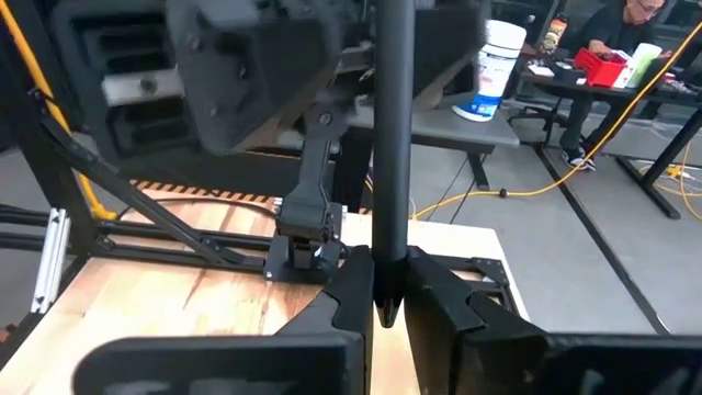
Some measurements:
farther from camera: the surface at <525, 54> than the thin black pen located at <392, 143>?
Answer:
yep
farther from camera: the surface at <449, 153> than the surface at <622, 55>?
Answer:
yep
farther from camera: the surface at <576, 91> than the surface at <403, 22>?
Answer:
yep
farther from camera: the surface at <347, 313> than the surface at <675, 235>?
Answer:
nope
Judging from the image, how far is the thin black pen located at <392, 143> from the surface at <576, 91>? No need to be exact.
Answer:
2.4 meters
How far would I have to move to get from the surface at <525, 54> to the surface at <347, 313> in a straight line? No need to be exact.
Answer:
2.3 meters
